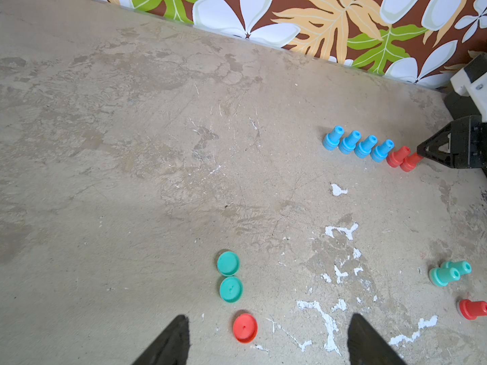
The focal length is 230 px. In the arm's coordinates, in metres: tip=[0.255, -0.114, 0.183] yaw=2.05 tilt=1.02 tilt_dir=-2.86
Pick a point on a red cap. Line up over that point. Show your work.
Red cap: pixel (245, 327)
Going straight down, the gripper lands at: (220, 334)
Offset right in the picture ≈ 0.025 m
Offset up in the picture ≈ 0.007 m
Picture right, in the arm's axes = (cos(yaw), sin(yaw)) = (cos(2.05), sin(2.05)) = (-0.461, 0.887)
Picture up, in the arm's axes = (-sin(yaw), cos(yaw)) = (-0.887, -0.461)
Move = offset right × picture right + offset up × picture up = 0.025 × (-0.461, 0.887) + 0.007 × (-0.887, -0.461) = (-0.018, 0.019) m
Target = tip + move = (0.255, -0.114) + (-0.018, 0.019) = (0.237, -0.095) m
Length of the move = √((-0.018)² + 0.019²) = 0.026 m
Lined up to begin with (within 0.02 m)? 0.026 ≥ 0.02, so no
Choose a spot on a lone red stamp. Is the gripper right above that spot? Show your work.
Lone red stamp: pixel (474, 309)
Going straight down, the gripper lands at: (220, 334)
Offset right in the picture ≈ 0.352 m
Offset up in the picture ≈ 0.031 m
Picture right, in the arm's axes = (cos(yaw), sin(yaw)) = (cos(2.05), sin(2.05)) = (-0.461, 0.887)
Picture up, in the arm's axes = (-sin(yaw), cos(yaw)) = (-0.887, -0.461)
Move = offset right × picture right + offset up × picture up = 0.352 × (-0.461, 0.887) + 0.031 × (-0.887, -0.461) = (-0.190, 0.298) m
Target = tip + move = (0.255, -0.114) + (-0.190, 0.298) = (0.065, 0.184) m
Length of the move = √((-0.190)² + 0.298²) = 0.353 m
Lined up (within 0.02 m)? 0.353 ≥ 0.02, so no
